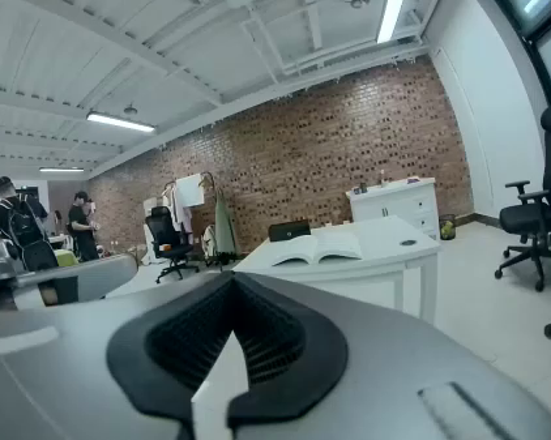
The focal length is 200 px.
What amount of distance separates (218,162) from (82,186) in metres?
5.284

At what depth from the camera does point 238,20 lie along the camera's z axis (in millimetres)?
1322

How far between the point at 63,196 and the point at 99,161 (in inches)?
138.96

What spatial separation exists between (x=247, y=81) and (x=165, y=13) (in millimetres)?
1735

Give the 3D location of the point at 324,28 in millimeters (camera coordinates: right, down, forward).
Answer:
(716, -2219, 1692)

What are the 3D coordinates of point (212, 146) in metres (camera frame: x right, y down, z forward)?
(-1.042, -1.209, 3.004)

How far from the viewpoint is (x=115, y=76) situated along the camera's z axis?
1.454 m

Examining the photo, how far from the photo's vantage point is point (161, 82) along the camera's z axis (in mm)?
1957

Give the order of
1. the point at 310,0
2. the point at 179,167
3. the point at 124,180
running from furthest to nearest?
1. the point at 124,180
2. the point at 179,167
3. the point at 310,0

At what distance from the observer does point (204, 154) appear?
3071 mm

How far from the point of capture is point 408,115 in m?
2.234

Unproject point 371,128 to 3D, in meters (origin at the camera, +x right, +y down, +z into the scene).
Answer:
(1.328, -1.151, 2.395)

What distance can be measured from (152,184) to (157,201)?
453mm

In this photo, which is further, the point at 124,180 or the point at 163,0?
the point at 124,180

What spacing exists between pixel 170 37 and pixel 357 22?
224.4 centimetres

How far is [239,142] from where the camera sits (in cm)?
287.4

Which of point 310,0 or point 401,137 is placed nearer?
point 310,0

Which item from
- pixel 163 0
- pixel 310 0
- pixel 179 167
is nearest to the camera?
pixel 163 0

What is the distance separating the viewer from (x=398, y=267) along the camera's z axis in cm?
66.5

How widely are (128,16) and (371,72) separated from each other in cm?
300.3

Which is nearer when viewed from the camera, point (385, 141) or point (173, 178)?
point (385, 141)

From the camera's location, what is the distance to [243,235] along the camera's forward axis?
316.7 centimetres

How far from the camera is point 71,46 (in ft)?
2.523
